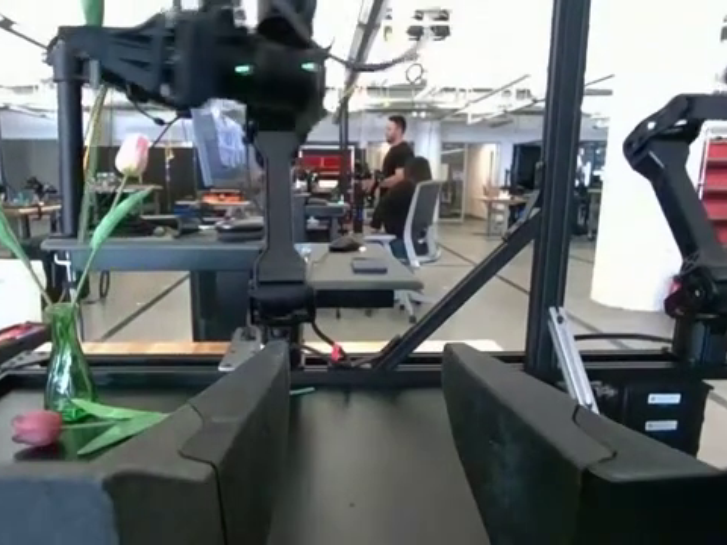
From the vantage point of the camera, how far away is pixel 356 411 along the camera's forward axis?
580mm

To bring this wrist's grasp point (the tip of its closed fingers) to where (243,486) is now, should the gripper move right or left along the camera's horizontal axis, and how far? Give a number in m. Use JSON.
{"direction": "left", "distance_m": 0.019}

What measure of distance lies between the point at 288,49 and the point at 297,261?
0.28 meters

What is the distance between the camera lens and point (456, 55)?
15.106ft

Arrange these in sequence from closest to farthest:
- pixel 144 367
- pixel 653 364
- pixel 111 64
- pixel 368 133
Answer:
pixel 111 64
pixel 144 367
pixel 653 364
pixel 368 133

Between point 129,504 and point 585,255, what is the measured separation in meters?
5.58

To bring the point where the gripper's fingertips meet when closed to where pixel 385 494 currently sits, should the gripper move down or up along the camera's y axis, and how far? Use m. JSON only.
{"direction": "down", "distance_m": 0.175}

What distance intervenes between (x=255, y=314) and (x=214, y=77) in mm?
349

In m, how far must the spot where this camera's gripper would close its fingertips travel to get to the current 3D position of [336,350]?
0.59

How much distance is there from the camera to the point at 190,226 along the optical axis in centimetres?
105.8

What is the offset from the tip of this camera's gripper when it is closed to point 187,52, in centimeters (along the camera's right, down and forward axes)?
(-12.5, -17.4, 22.4)

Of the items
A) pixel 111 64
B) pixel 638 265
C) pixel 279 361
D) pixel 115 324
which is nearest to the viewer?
pixel 279 361

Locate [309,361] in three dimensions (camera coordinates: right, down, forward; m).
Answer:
(-0.077, 0.124, 0.683)

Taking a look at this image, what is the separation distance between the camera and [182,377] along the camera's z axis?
2.067 feet

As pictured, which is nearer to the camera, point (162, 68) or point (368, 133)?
point (162, 68)

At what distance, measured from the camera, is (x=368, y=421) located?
1.827 feet

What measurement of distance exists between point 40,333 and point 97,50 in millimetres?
2290

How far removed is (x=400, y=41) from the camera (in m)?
4.55

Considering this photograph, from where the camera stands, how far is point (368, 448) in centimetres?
50.3

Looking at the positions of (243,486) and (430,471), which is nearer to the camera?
(243,486)

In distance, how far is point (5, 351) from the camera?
197.3cm

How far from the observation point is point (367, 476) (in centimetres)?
45.6

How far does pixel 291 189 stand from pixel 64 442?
38.9 centimetres

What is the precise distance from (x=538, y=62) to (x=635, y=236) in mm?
1904

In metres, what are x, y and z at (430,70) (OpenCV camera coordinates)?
(0.614, -1.878, 4.622)

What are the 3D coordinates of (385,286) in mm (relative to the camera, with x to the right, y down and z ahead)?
(44, 31, 1052)

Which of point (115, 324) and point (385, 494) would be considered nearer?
point (385, 494)
